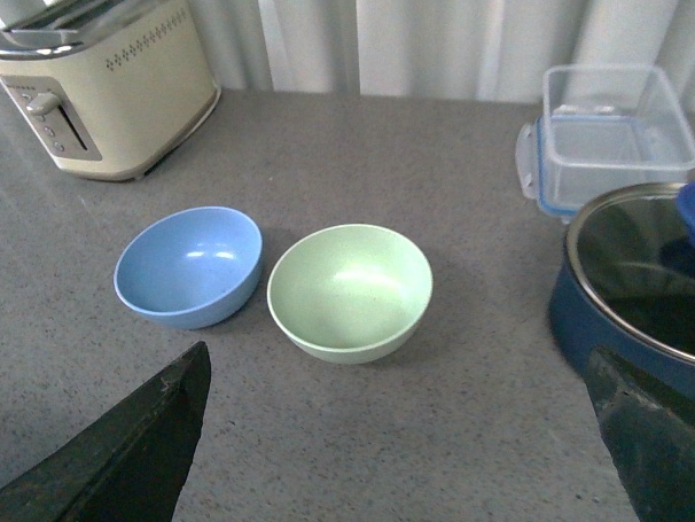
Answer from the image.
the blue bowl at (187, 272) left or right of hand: Left.
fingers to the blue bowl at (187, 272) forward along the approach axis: 12.0 in.
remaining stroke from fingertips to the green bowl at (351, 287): 10.8 in.
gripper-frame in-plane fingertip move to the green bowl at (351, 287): Left 0.3 in, down 6.7 in.
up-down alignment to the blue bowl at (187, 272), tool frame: Down 6.8 in.
